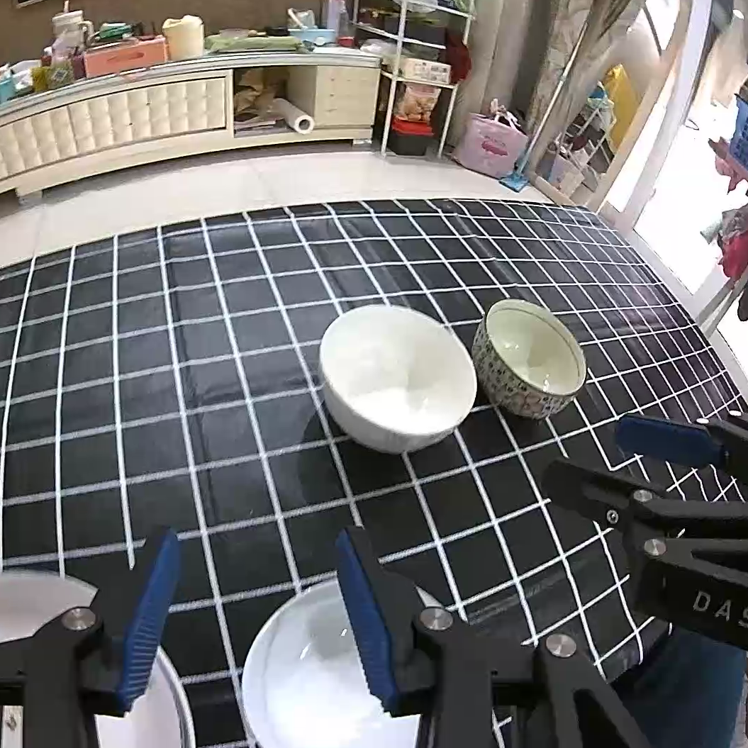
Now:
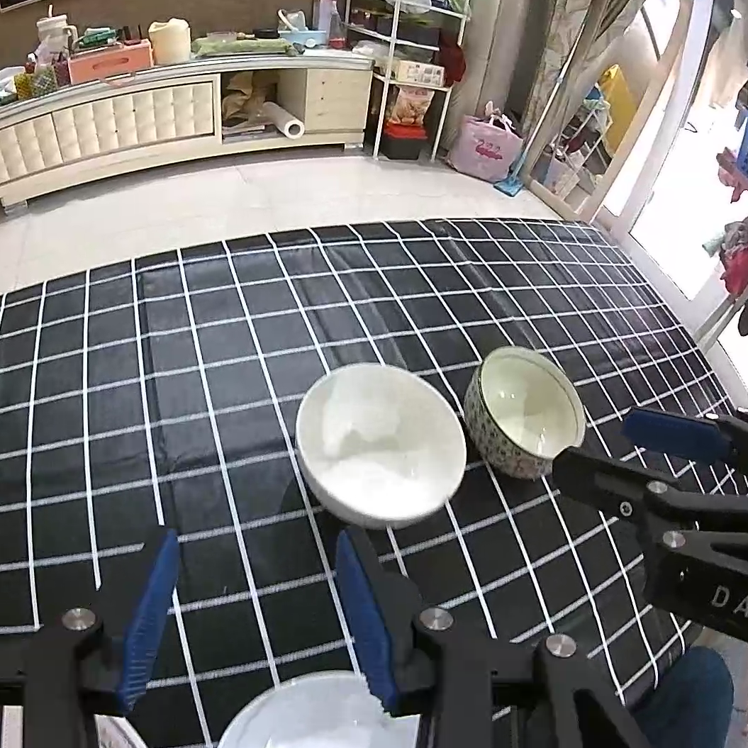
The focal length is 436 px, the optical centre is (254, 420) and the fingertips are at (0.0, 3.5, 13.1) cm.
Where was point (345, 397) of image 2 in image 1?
[364, 335]
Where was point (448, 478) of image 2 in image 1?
[461, 405]
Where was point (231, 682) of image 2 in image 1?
[257, 603]
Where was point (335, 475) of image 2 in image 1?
[357, 400]
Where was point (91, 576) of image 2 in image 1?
[118, 504]
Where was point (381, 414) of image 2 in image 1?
[397, 351]
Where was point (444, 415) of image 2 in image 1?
[455, 352]
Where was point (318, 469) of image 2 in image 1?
[341, 394]
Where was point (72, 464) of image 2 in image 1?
[102, 401]
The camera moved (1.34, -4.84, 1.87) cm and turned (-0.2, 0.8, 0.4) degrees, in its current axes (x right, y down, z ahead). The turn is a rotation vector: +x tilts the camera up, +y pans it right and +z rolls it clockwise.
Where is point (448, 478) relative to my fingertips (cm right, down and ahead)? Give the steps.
Match in image 1: (461, 405)
Lens distortion: too large to triangulate
Estimated depth ~ 25.1 cm
Right of the camera ~ 12.1 cm
Down from the camera ~ 3.6 cm
Offset = (right, down, depth) - fingertips = (12.1, 3.6, 25.1) - (0.0, 3.5, 13.1) = (12.1, 0.1, 12.0) cm
Between the fingers? no
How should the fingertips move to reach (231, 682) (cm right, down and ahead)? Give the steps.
Match in image 1: (257, 603)
Lens distortion: too large to triangulate
Estimated depth ~ 23.1 cm
Right of the camera ~ -1.4 cm
Down from the camera ~ 16.0 cm
Offset = (right, down, depth) - fingertips = (-1.4, 16.0, 23.1) - (0.0, 3.5, 13.1) = (-1.4, 12.5, 10.0) cm
Between the fingers? no
